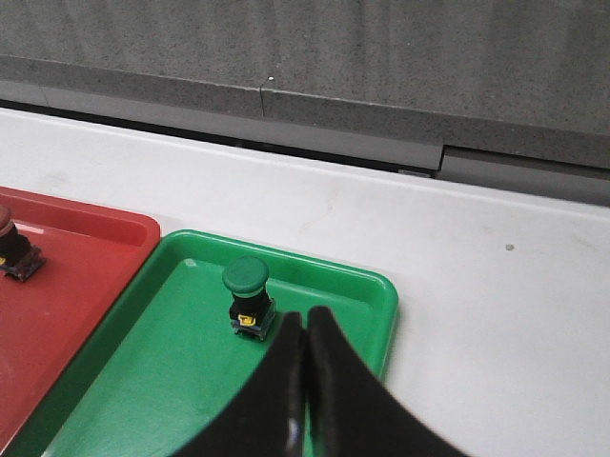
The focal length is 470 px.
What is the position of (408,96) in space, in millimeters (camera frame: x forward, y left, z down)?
(542, -122, -139)

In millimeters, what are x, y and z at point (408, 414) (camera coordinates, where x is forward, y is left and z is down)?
(71, -16, 30)

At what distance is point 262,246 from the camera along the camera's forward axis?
18.84 inches

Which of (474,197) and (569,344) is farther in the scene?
(474,197)

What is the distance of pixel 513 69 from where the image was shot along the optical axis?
1.898 ft

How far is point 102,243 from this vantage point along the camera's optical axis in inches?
20.83

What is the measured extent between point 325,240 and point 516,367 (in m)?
0.22

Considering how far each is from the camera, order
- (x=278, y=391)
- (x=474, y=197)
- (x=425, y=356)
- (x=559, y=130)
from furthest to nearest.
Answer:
(x=474, y=197)
(x=559, y=130)
(x=425, y=356)
(x=278, y=391)

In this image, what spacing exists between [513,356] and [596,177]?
0.25m

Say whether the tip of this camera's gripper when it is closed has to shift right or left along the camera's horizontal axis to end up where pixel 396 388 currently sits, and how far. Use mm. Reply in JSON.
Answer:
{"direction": "right", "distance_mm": 76}

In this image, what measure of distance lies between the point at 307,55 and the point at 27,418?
50.5 cm

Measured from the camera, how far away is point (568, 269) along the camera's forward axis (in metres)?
0.47

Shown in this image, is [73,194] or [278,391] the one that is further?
[73,194]

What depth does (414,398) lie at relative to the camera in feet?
1.27

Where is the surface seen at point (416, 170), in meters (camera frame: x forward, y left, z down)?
(0.597, -0.145, -0.059)

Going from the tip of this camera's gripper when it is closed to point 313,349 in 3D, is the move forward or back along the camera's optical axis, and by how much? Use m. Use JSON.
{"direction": "back", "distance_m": 0.025}

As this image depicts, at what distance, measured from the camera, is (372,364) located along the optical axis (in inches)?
15.03

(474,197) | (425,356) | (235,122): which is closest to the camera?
(425,356)

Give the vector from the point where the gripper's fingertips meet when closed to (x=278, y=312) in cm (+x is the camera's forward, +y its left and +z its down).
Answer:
(33.4, 2.5, 6.0)

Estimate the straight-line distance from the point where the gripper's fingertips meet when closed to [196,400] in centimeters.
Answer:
30.9

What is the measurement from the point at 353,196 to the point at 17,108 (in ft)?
1.84

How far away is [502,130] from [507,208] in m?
0.09

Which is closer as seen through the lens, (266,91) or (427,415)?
(427,415)

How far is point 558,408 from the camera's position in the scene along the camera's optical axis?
0.38 metres

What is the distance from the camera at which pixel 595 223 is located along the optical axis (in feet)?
1.70

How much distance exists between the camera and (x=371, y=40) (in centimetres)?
65.1

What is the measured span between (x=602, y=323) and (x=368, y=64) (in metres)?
0.39
